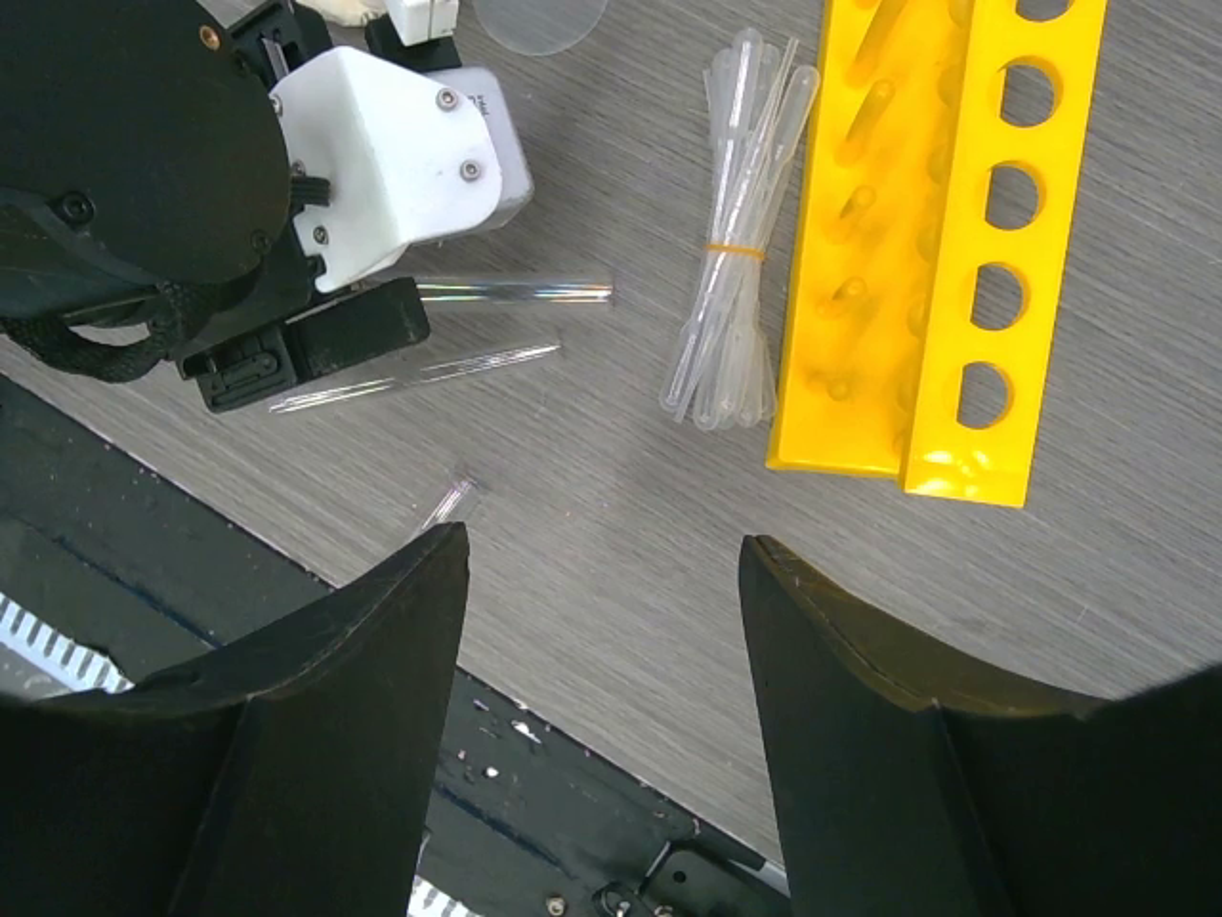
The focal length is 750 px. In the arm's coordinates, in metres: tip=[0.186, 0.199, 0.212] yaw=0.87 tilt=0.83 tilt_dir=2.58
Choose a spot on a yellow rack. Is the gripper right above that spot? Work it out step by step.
Yellow rack: at (955, 230)
Spot straight below the gripper: (669, 476)
Error right in the picture ≈ 0.096 m
Error up in the picture ≈ 0.088 m
Picture right, in the arm's axes = (cos(yaw), sin(yaw)) = (cos(0.87), sin(0.87)) = (0.645, 0.764)
Picture up, in the arm's axes = (-sin(yaw), cos(yaw)) = (-0.764, 0.645)
Move = error right · picture right + error up · picture up = 0.096 · (0.645, 0.764) + 0.088 · (-0.764, 0.645) = (-0.005, 0.130) m
Target = tip + move = (0.186, 0.199) + (-0.005, 0.130) = (0.181, 0.329) m
Distance to move = √((-0.005)² + 0.130²) = 0.130 m
Lined up (within 0.02 m)? 0.130 ≥ 0.02, so no
